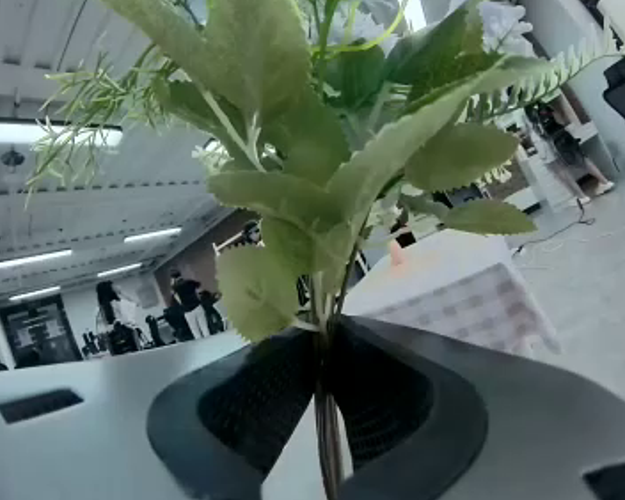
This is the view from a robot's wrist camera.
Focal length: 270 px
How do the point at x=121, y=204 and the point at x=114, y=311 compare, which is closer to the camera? point at x=114, y=311
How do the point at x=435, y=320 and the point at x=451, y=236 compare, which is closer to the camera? point at x=435, y=320
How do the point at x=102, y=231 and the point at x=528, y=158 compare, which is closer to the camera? point at x=528, y=158
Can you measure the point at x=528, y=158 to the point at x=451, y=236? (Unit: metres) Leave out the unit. 2.6
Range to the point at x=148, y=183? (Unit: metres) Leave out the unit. 3.6
